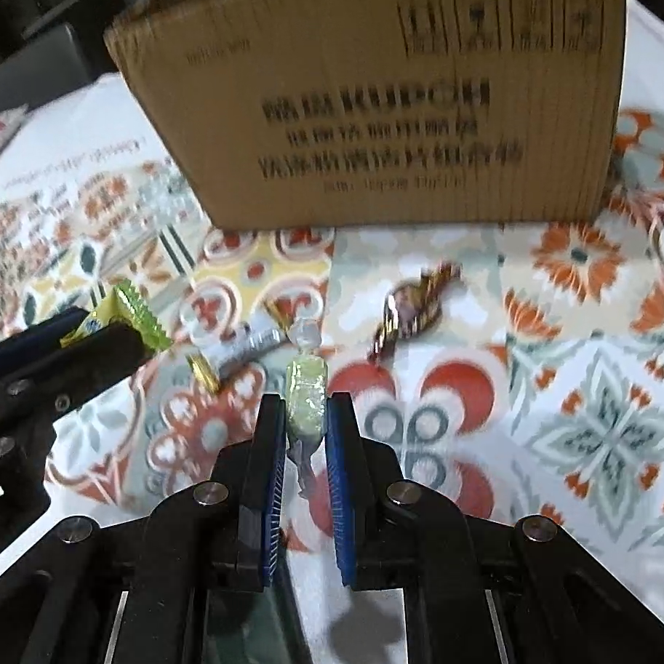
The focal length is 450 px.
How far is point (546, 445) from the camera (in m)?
0.158
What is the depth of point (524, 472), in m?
0.155
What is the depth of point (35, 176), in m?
0.490
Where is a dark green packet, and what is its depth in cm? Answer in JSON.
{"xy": [254, 652], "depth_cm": 13.0}
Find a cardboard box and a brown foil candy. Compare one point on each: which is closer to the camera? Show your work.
Cardboard box: pixel (420, 65), depth ≈ 16.1 cm
Brown foil candy: pixel (412, 308), depth ≈ 20.0 cm
Depths: 16.1 < 20.0
Closer: cardboard box
